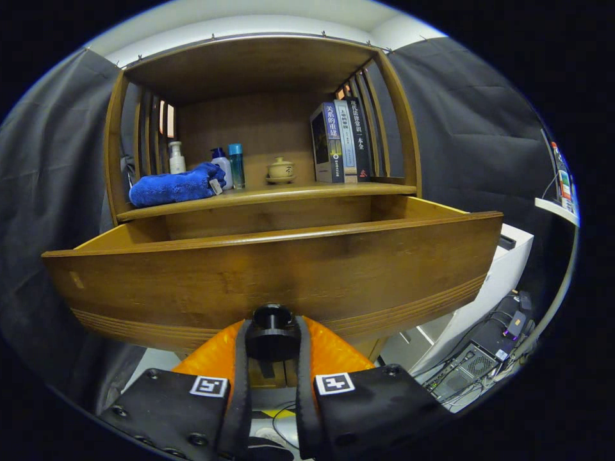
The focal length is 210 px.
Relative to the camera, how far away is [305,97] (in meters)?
0.603

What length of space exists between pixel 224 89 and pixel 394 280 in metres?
0.733

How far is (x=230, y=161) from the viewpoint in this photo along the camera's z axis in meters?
0.555

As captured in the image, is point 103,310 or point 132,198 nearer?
point 103,310

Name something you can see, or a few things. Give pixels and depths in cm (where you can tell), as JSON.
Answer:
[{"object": "drawer", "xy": [275, 269], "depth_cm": 14.1}, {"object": "wooden cabinet", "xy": [255, 70]}, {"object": "small lidded ceramic pot", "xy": [280, 169], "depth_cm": 58.6}, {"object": "dark round knob", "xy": [273, 318]}, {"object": "white pump bottle", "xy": [176, 158], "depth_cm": 49.1}, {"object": "countertop", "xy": [300, 191], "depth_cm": 32.6}]

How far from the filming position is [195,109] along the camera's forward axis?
0.538m

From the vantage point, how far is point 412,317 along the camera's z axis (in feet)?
0.581

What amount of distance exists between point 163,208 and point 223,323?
10.34 inches

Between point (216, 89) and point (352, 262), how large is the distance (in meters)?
0.699

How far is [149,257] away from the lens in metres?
0.122

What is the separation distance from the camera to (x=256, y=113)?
592 millimetres

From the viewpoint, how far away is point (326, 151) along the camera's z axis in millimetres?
527

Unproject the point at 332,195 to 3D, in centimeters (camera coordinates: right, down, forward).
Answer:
(4.1, -6.4, 33.4)

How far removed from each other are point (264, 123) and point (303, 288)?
0.665 metres

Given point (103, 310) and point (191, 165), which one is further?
point (191, 165)

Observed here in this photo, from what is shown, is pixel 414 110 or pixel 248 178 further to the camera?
pixel 414 110

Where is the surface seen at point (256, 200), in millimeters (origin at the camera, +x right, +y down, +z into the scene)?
(-77, -53, 314)

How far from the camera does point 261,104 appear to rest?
23.04 inches
